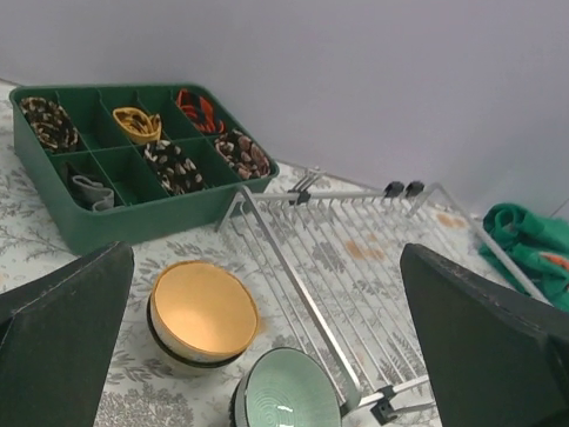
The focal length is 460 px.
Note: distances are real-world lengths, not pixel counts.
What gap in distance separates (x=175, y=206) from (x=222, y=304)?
0.137 metres

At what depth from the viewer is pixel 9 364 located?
8.1cm

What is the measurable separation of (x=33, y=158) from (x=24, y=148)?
0.037 m

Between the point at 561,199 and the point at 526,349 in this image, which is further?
the point at 561,199

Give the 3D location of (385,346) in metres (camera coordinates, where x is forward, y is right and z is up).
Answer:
(0.631, 0.135, -0.179)

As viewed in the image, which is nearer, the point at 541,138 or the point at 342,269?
the point at 342,269

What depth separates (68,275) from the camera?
0.109 metres

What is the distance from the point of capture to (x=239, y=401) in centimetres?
40.5

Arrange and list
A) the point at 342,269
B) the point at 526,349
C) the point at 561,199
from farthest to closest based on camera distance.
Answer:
the point at 561,199 > the point at 342,269 > the point at 526,349

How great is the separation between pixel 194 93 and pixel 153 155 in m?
0.177

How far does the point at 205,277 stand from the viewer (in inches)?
19.30

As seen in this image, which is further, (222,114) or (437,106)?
(437,106)

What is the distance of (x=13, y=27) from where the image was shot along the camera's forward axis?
66.1cm

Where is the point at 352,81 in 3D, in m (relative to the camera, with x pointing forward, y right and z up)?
(0.781, 0.115, 0.224)

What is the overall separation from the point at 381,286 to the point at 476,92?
1.293 ft

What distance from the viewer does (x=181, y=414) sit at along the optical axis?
452mm

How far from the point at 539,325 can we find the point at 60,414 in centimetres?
9.9

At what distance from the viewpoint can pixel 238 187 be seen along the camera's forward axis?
60.5cm

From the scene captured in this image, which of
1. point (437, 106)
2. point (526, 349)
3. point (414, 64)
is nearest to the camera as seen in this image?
point (526, 349)

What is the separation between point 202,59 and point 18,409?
0.707 meters

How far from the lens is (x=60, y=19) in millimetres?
659

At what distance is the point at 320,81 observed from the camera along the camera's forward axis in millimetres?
775

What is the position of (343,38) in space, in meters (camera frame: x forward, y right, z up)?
(0.724, 0.094, 0.278)
